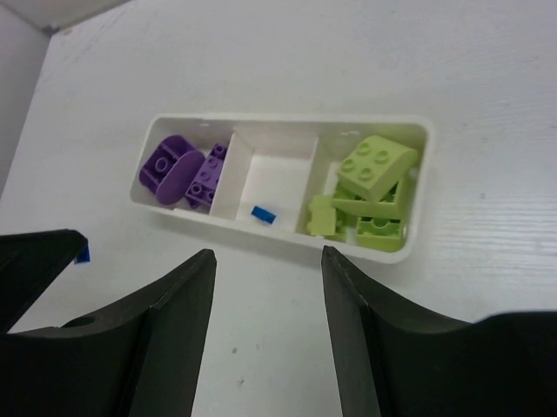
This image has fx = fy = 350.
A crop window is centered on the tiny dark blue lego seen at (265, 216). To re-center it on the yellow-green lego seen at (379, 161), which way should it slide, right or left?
right

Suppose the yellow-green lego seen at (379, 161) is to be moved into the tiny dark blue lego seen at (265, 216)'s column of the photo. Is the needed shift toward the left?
yes

